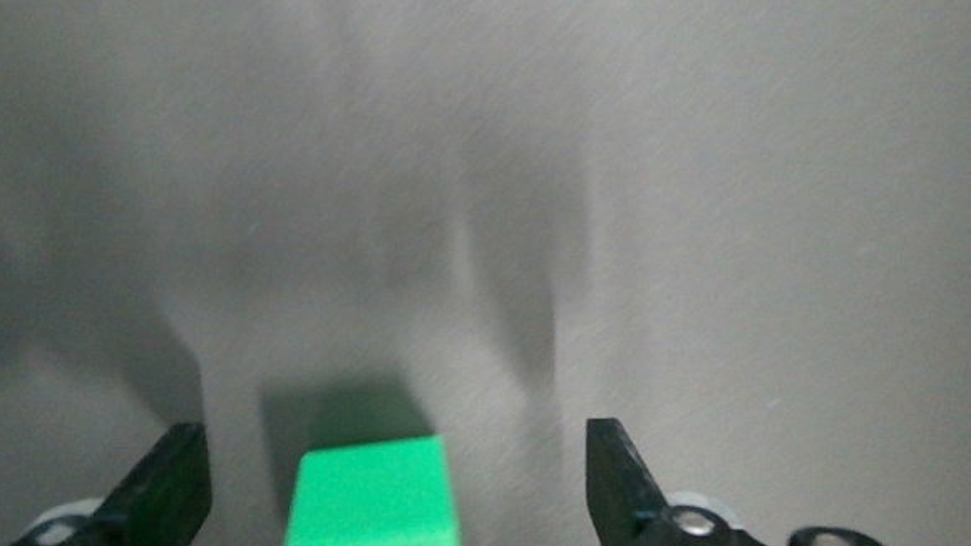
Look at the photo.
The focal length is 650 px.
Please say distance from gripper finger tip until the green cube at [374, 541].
About 0.032m
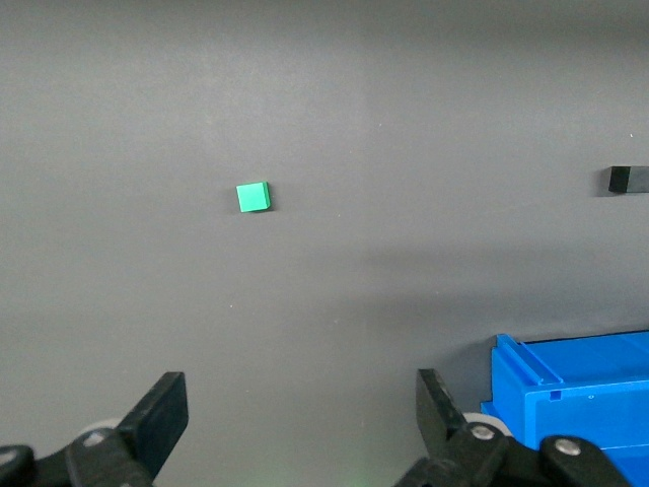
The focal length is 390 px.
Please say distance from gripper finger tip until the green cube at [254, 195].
About 0.412m
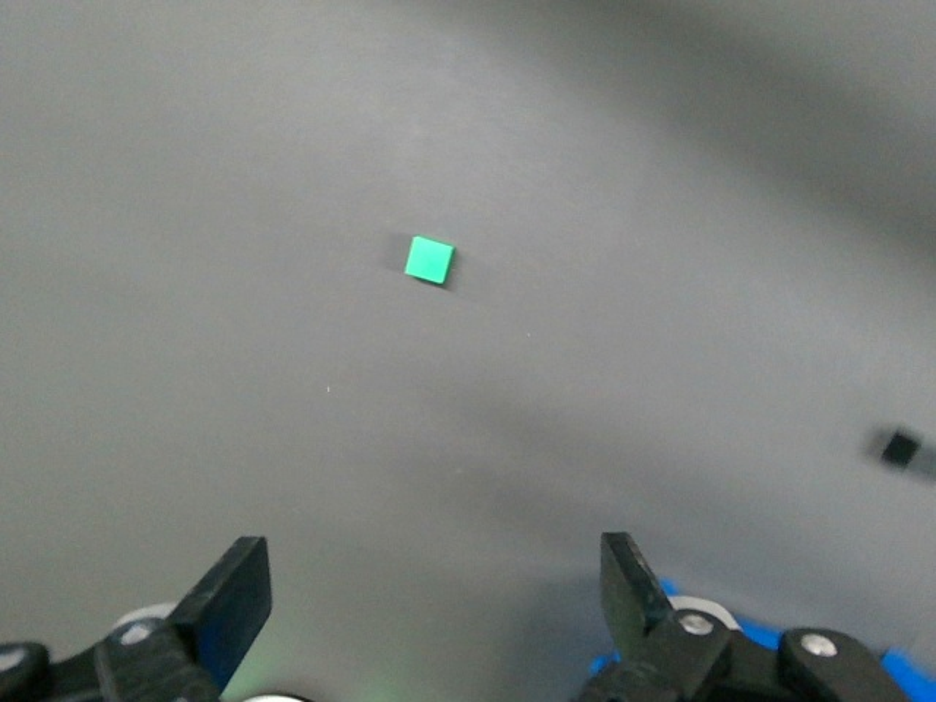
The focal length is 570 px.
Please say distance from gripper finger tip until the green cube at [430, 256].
About 0.411m
